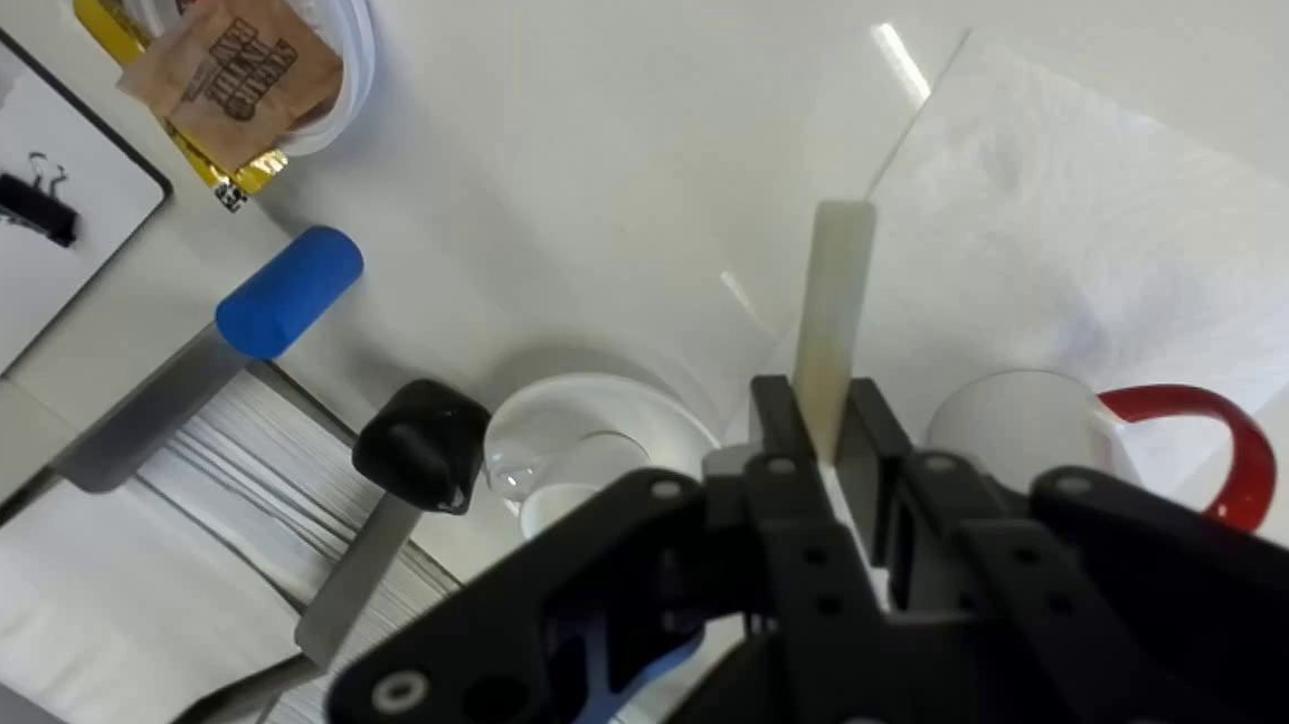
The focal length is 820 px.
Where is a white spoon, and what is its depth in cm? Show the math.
Pixel: (840, 288)
Opposite edges: (799, 327), (856, 335)
Span in the image = √((856 - 799)² + (335 - 327)²) = 58 px
Actual span ≈ 1.1 cm
Distance from the camera = focal length × actual span / span in the image = 820 × 1.1 / 58 = 15.6 cm
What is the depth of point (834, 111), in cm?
29.2
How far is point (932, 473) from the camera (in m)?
0.126
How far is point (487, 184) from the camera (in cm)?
33.8
